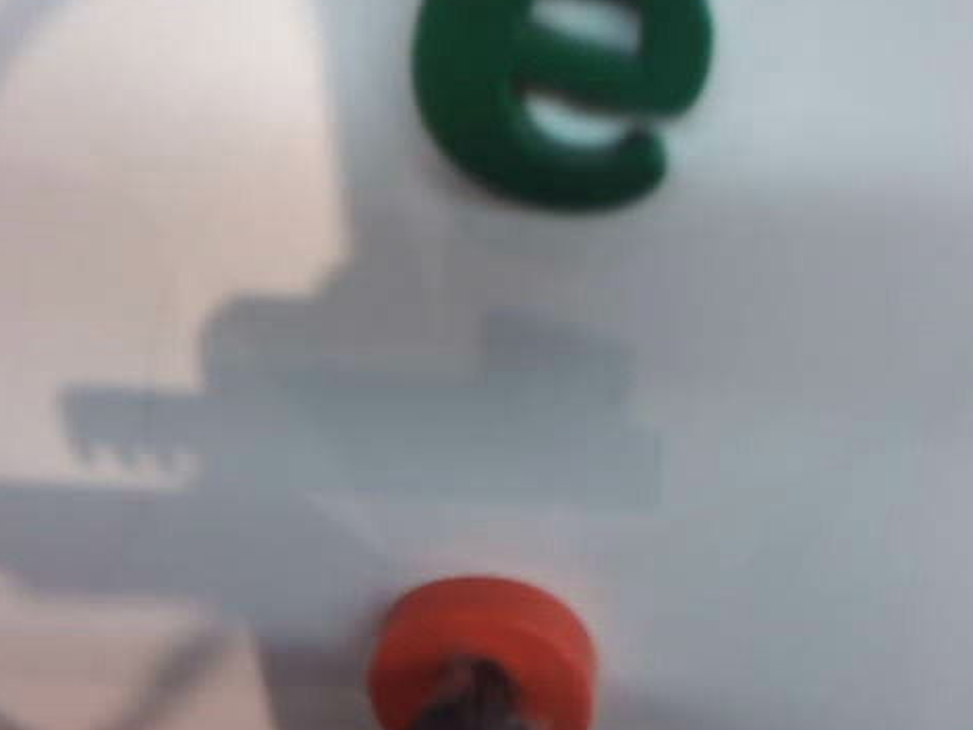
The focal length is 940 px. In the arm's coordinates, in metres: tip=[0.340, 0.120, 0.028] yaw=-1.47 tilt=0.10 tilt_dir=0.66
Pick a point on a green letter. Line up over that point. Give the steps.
Green letter: at (482, 50)
Where the gripper would land: (492, 609)
Offset right in the picture ≈ 0.000 m
Offset up in the picture ≈ 0.061 m
Picture right, in the arm's axes = (cos(yaw), sin(yaw)) = (cos(-1.47), sin(-1.47)) = (0.101, -0.995)
Picture up, in the arm's axes = (-sin(yaw), cos(yaw)) = (0.995, 0.101)
Move = offset right * picture right + offset up * picture up = 0.000 * (0.101, -0.995) + 0.061 * (0.995, 0.101) = (0.061, 0.006) m
Goal = tip + move = (0.340, 0.120) + (0.061, 0.006) = (0.401, 0.126) m
Length of the move = sqrt(0.061^2 + 0.006^2) = 0.061 m
Lined up before moving (within 0.02 m)? 0.061 >= 0.02, so no
